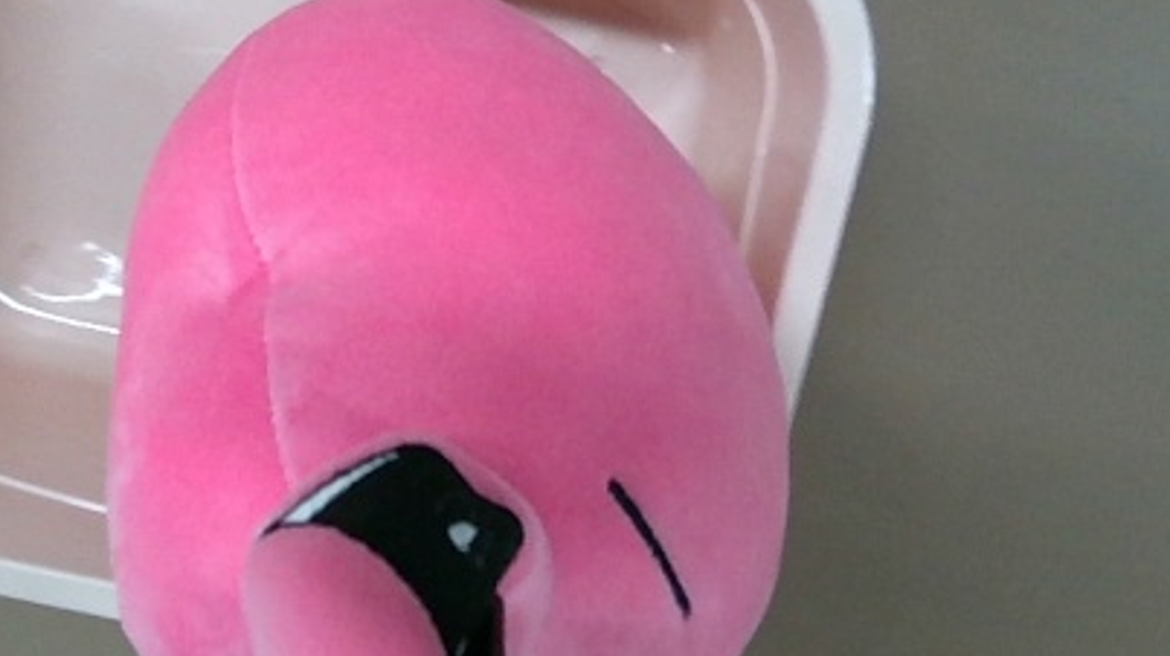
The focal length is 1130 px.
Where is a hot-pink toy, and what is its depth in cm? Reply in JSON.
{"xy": [448, 358], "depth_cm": 18.2}
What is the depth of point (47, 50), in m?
0.44
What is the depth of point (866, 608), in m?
0.47
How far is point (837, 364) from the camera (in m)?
0.45
